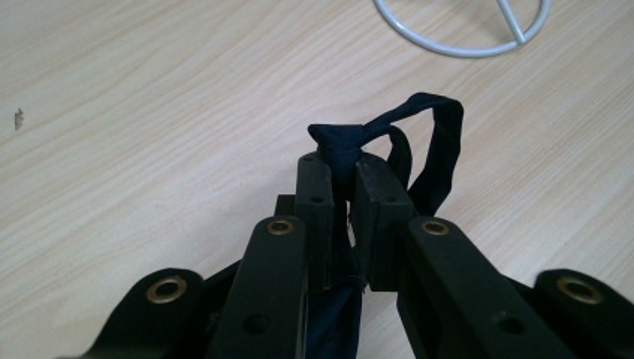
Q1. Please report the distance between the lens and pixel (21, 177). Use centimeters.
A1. 20.0 cm

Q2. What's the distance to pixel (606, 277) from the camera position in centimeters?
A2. 18.6 cm

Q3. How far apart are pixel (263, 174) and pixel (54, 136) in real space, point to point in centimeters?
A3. 14.0 cm

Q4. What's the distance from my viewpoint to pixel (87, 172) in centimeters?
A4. 20.2 cm

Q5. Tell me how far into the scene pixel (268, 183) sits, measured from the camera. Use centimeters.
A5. 20.1 cm

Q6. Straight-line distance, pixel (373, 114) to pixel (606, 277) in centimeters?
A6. 16.7 cm

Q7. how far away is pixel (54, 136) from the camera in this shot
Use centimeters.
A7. 20.9 cm

